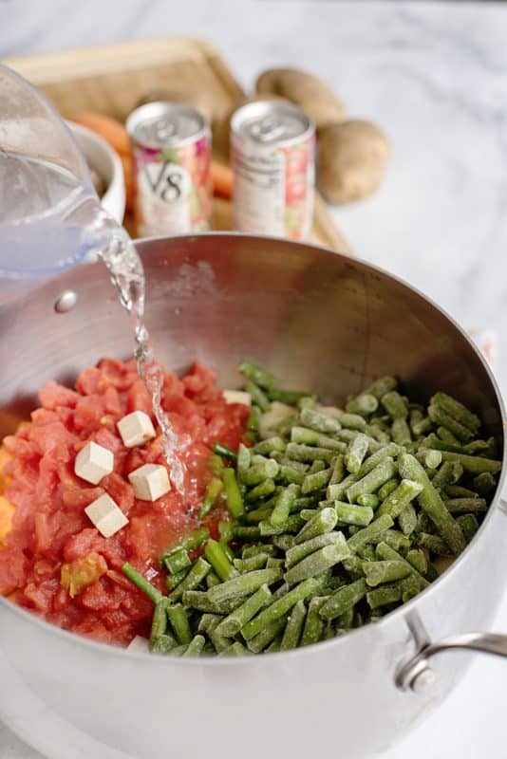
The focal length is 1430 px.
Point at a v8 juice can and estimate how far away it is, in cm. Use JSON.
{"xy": [273, 169], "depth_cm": 85.2}
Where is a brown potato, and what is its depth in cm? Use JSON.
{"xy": [303, 94], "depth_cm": 96.5}
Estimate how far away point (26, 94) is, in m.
0.721
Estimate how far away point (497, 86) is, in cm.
106.8
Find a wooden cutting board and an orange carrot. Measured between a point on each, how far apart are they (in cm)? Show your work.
Wooden cutting board: at (140, 78), depth ≈ 101.9 cm
Orange carrot: at (106, 130), depth ≈ 93.5 cm
Offset across the image ≈ 5.4 cm
Depth offset = 101.9 − 93.5 = 8.4 cm
Distance = √(offset across the image² + depth offset²) = √(5.4² + 8.4²) = 10.0 cm
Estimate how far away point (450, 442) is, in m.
0.719
